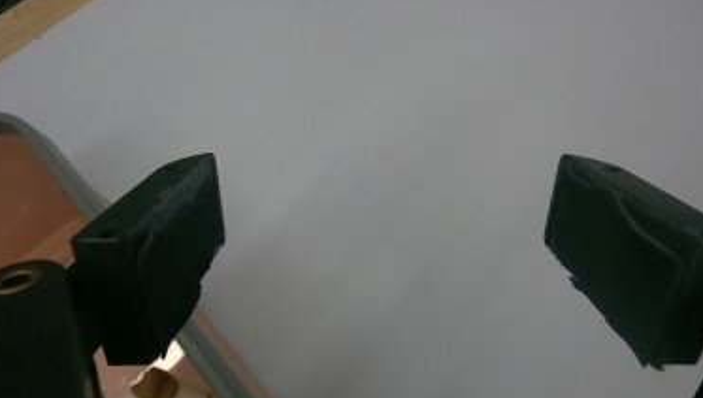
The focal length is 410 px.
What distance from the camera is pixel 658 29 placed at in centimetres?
28.2

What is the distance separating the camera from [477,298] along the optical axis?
21.7 cm

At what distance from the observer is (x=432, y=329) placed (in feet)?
0.70

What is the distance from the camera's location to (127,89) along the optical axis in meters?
0.32

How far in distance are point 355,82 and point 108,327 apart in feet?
0.82

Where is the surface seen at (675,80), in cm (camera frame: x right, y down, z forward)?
(21.4, -7.8, 26.3)

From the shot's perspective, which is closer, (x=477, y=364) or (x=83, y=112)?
(x=477, y=364)

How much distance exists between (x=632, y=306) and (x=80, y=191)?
19.0cm

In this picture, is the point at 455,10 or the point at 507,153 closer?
the point at 507,153

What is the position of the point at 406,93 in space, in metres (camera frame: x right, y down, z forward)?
(0.038, -0.073, 0.283)

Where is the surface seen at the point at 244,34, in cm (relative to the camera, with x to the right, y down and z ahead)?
(-8.6, -13.2, 32.7)

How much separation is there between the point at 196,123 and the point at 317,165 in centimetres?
9.8

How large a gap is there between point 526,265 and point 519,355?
0.05 metres

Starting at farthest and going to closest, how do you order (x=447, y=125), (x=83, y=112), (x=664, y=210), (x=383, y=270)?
1. (x=83, y=112)
2. (x=447, y=125)
3. (x=383, y=270)
4. (x=664, y=210)

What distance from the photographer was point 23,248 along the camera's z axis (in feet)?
0.81

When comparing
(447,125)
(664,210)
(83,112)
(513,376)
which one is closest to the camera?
(664,210)

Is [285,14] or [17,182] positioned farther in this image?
[285,14]

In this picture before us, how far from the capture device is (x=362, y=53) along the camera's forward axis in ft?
1.00

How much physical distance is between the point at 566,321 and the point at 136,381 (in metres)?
0.22

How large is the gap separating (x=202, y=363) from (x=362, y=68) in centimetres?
22.7

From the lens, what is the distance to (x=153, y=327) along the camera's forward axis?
7.2 cm

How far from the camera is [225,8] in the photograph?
343mm

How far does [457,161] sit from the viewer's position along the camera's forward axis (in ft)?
0.84
